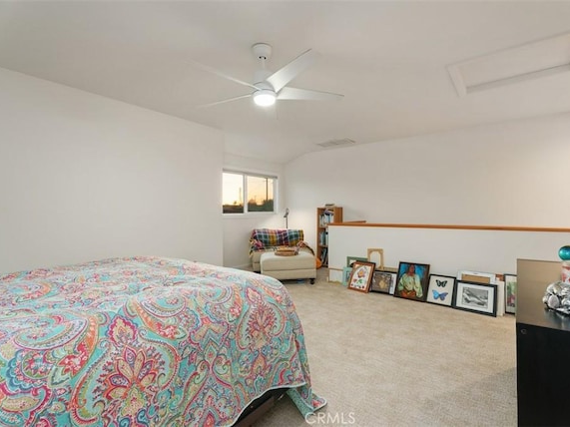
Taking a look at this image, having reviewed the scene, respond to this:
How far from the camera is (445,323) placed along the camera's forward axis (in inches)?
105

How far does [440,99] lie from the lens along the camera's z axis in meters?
3.13

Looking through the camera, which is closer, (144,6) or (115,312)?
(115,312)

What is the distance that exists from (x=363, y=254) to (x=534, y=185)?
2451 mm

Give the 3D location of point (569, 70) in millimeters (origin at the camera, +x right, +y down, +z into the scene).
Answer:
(2564, -1290, 2474)

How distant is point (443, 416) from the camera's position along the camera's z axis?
4.87 feet

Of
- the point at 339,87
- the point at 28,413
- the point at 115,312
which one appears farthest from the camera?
the point at 339,87

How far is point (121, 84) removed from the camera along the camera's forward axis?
2.77 m

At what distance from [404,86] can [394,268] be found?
225 centimetres

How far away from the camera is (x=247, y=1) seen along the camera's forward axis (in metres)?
1.71

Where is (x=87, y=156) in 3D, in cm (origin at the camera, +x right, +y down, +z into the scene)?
(-194, -57, 291)

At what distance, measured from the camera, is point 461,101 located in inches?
126

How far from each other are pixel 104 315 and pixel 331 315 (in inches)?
89.9

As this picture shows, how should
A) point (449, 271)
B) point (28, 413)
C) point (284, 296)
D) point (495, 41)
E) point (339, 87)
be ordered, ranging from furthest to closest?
point (449, 271)
point (339, 87)
point (495, 41)
point (284, 296)
point (28, 413)

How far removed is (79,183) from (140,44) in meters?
1.50

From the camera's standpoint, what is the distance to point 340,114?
3.64m

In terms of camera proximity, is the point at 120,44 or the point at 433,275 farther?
the point at 433,275

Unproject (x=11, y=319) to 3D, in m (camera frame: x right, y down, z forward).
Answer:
(-0.95, 0.37, 1.03)

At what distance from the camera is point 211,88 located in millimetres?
2853

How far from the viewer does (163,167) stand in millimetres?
3495

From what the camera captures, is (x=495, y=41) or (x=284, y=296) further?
(x=495, y=41)

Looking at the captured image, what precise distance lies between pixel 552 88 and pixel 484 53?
1.32m

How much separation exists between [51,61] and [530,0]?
3.41 meters
